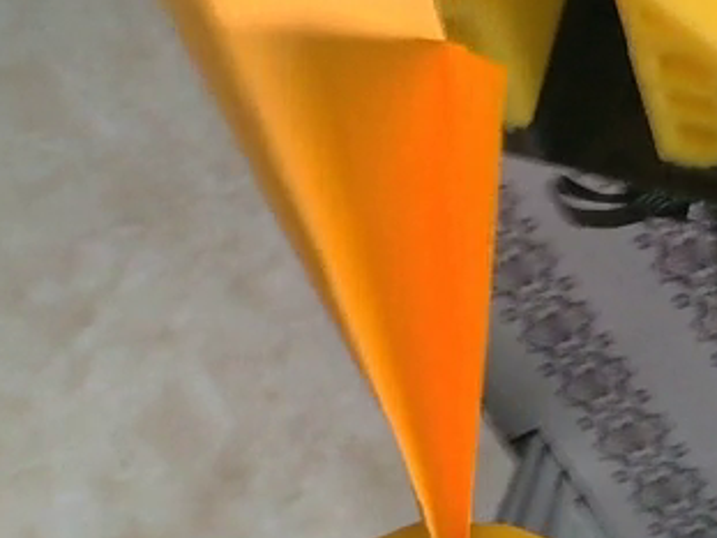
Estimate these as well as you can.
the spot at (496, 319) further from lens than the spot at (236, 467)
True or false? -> true
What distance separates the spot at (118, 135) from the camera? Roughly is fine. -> approximately 57 cm
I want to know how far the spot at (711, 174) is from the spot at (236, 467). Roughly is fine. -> approximately 37 cm
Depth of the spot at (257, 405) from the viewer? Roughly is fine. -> approximately 55 cm
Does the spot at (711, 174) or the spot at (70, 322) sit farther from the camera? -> the spot at (70, 322)
